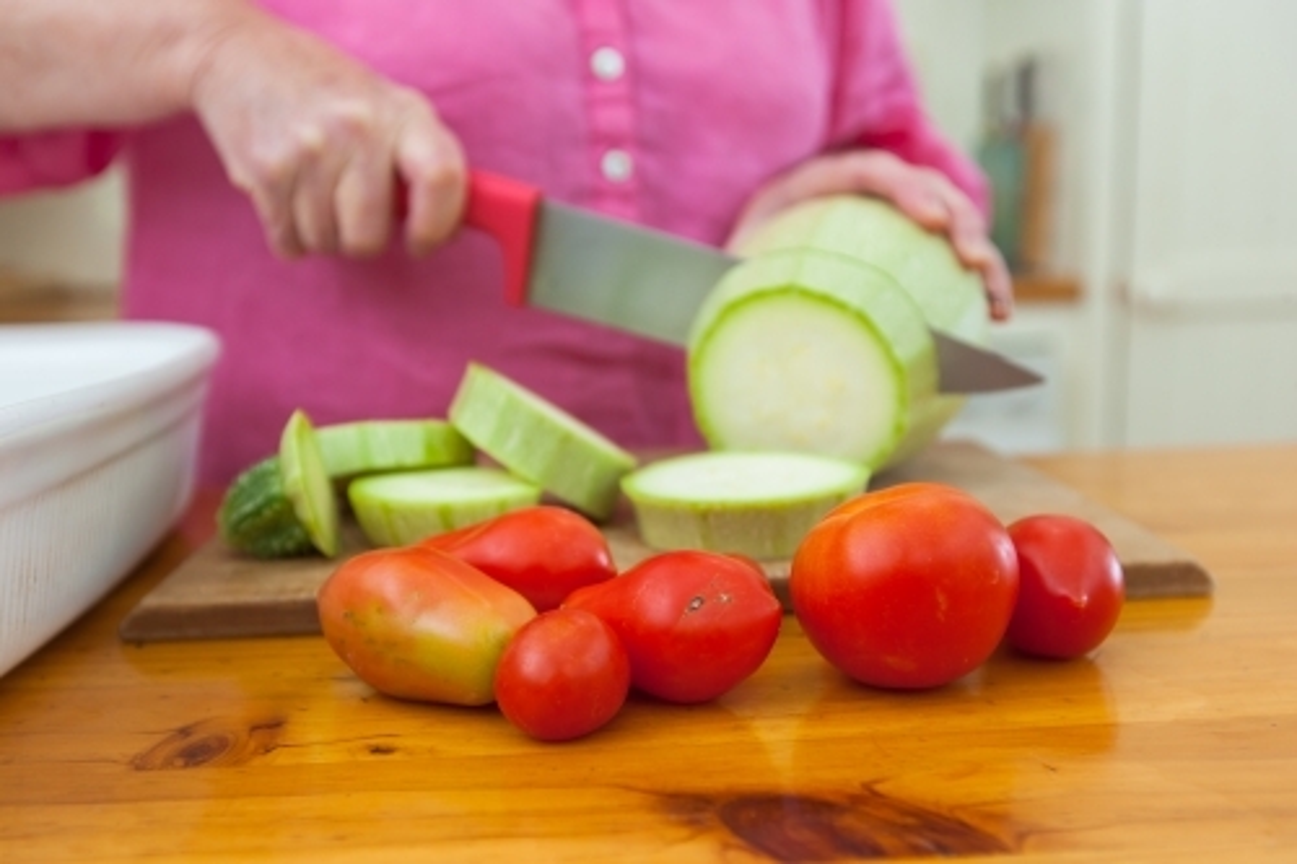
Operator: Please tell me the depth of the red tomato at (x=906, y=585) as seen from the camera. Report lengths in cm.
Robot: Around 63.3 centimetres
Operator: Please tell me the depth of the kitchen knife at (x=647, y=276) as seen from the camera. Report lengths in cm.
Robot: Around 90.8 centimetres
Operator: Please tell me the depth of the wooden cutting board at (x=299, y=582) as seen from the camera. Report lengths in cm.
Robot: Around 76.4 centimetres
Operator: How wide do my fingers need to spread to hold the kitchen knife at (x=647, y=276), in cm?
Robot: Around 4.2 centimetres
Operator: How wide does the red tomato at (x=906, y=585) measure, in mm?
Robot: Around 69 millimetres
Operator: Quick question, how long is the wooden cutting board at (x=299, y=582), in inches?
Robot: Around 15.6 inches
